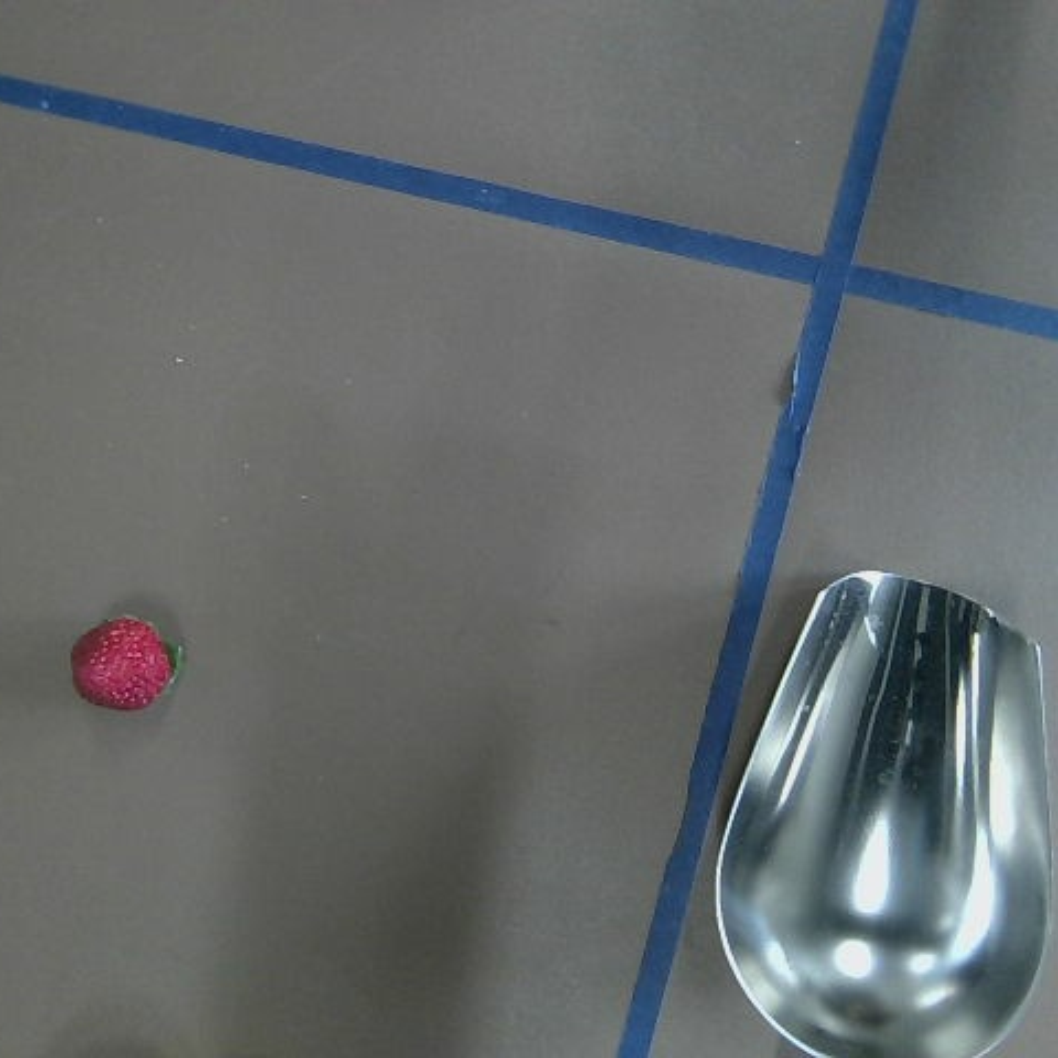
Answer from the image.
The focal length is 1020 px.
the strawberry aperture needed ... 3.1 cm.
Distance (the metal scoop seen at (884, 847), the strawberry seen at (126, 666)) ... 25.3 cm.
